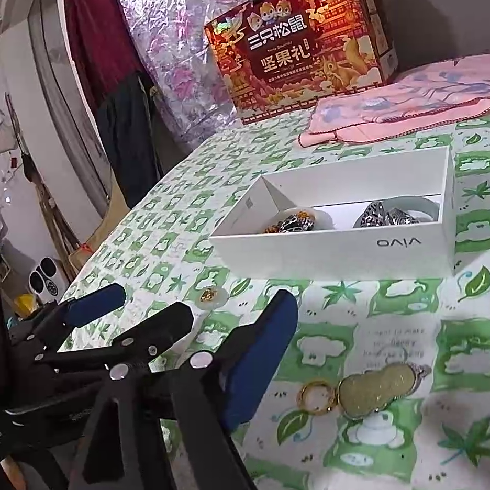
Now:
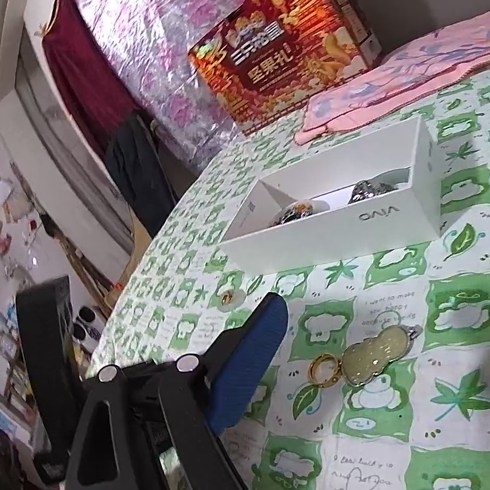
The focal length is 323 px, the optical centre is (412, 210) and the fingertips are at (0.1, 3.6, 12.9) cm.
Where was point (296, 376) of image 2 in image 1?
[283, 398]
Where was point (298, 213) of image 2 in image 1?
[300, 221]
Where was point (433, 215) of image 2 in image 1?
[450, 252]
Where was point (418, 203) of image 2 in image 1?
[443, 240]
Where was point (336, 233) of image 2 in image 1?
[345, 253]
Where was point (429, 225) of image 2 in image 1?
[445, 263]
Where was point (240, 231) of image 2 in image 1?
[235, 228]
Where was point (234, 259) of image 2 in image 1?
[219, 254]
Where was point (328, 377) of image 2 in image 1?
[320, 405]
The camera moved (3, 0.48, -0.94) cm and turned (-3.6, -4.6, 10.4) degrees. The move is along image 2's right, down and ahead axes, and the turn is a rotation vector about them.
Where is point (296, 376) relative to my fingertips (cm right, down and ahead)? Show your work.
Same point in image 1: (283, 398)
Lens distortion: large, but it has little effect on this depth
With the camera's turn undone = (283, 398) rotated by (3.6, 4.6, -10.4) degrees = (348, 384)
Shift in x = 348 - 296 = 52 px
Pixels from centre = 348 - 412 = -64 px
Depth = (focal length · move right - pixels from centre · move ahead) / shift = (323 · 3 - (-64) · (-0.94)) / 52 = (969 - 60.16) / 52 = 908.84 / 52 = 17.5 cm
Right of the camera ≈ -7.3 cm
Down from the camera ≈ 10.5 cm
Offset = (right, down, depth) - fingertips = (-7.3, 10.5, 17.5) - (0.1, 3.6, 12.9) = (-7.4, 6.9, 4.6) cm
Between the fingers? no
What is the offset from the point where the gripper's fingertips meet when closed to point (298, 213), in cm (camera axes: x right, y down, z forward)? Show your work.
Same point in image 1: (300, 221)
Lens distortion: small
With the camera's turn undone = (300, 221) rotated by (3.6, 4.6, -10.4) degrees = (330, 218)
Shift in x = 330 - 298 = 32 px
Pixels from centre = 330 - 412 = -82 px
Depth = (focal length · move right - pixels from centre · move ahead) / shift = (323 · 3 - (-82) · (-0.94)) / 32 = (969 - 77.08) / 32 = 891.92 / 32 = 27.9 cm
Right of the camera ≈ -10.3 cm
Down from the camera ≈ 0.3 cm
Offset = (right, down, depth) - fingertips = (-10.3, 0.3, 27.9) - (0.1, 3.6, 12.9) = (-10.4, -3.3, 15.0) cm
Between the fingers? no
